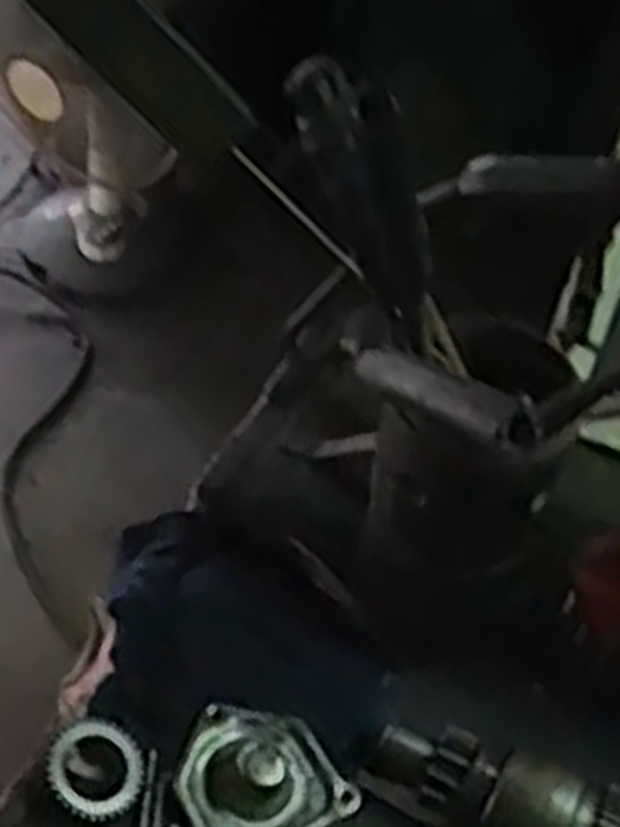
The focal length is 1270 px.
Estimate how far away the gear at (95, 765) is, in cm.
59.6
